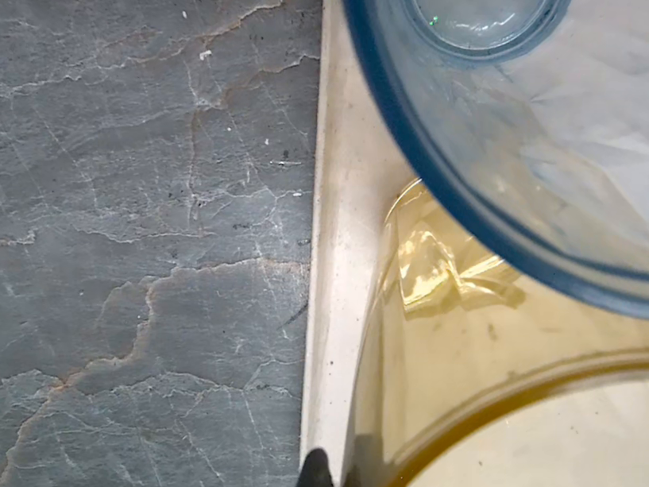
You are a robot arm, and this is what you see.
What's the z-distance of pixel x=138, y=254 from the camera?
Options: 0.223 metres | 0.397 metres
0.223 metres
Between pixel x=225, y=427 and pixel x=138, y=254, how far is it?
Options: 0.042 metres | 0.021 metres | 0.085 metres | 0.010 metres
0.085 metres
Which has more distance from the camera: pixel x=156, y=368 or pixel x=72, y=108?
Options: pixel x=156, y=368 | pixel x=72, y=108
pixel x=156, y=368
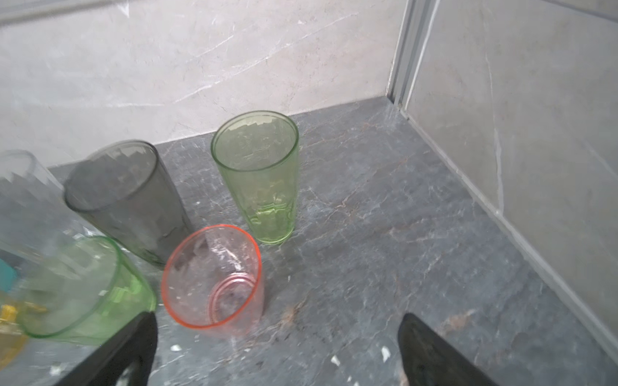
What's the z-distance of pixel x=54, y=229 from the camera?
Options: 0.242 metres | 0.122 metres
0.242 metres
Between pixel x=299, y=293 and pixel x=54, y=229, how far is it?
Options: 0.282 metres | 0.148 metres
0.282 metres
Which has more distance from the camera: pixel x=84, y=268 or pixel x=479, y=179?
Options: pixel x=84, y=268 | pixel x=479, y=179
pixel x=479, y=179
